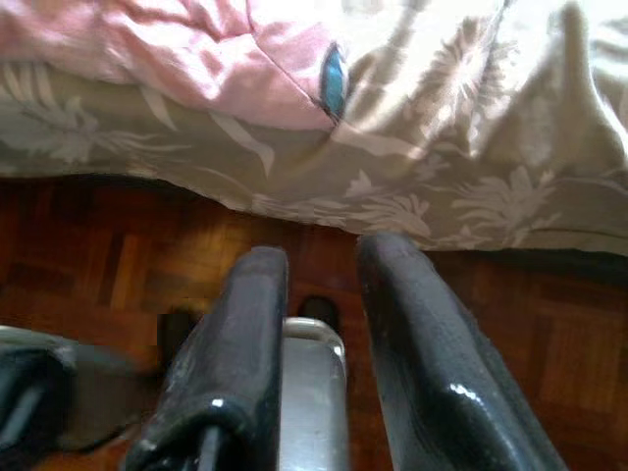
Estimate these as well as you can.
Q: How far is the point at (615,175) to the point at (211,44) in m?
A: 0.341m.
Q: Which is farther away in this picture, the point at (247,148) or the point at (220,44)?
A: The point at (247,148).
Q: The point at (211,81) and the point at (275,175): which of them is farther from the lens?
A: The point at (275,175).
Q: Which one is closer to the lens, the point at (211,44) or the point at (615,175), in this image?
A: The point at (211,44).
